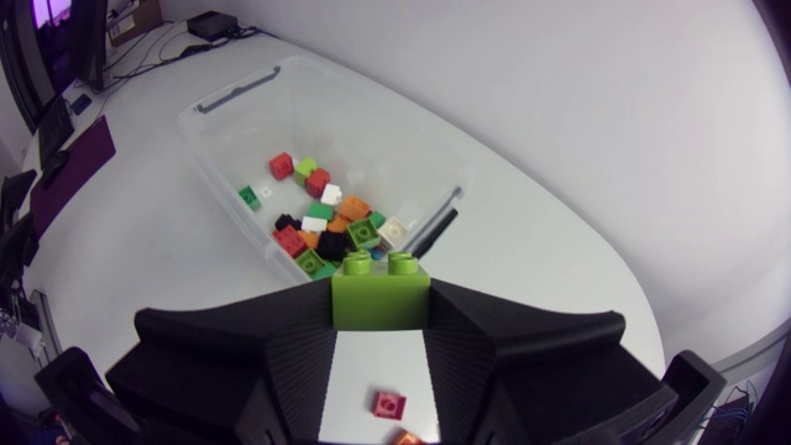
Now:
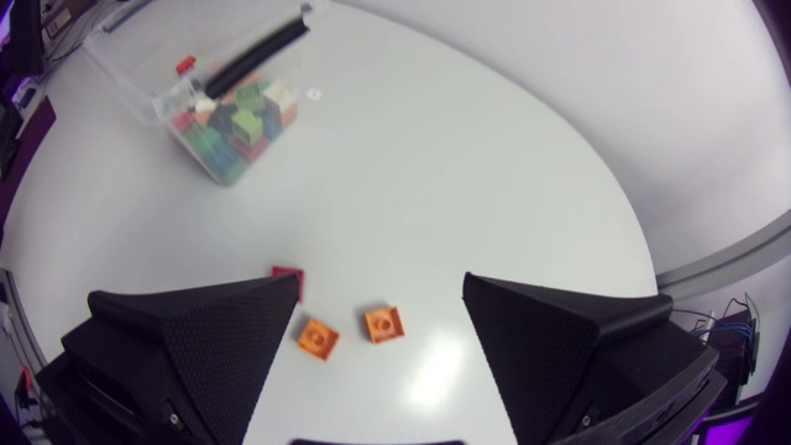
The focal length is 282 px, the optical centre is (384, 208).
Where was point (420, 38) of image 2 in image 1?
[505, 164]
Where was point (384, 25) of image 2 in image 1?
[473, 145]
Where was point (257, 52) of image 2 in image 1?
[422, 244]
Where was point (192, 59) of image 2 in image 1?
[288, 159]
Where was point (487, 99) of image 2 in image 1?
[557, 236]
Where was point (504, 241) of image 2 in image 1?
hidden
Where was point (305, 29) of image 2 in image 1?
[456, 213]
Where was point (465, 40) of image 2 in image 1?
[543, 169]
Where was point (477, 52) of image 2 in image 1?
[551, 181]
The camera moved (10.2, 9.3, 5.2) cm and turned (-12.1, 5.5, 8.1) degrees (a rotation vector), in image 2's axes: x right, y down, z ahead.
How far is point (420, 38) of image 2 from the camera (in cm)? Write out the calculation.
In image 1: (505, 164)
Lens distortion: too large to triangulate
Estimated depth ≈ 45.9 cm
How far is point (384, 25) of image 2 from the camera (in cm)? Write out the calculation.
In image 1: (473, 145)
Lens distortion: too large to triangulate
Estimated depth ≈ 46.0 cm
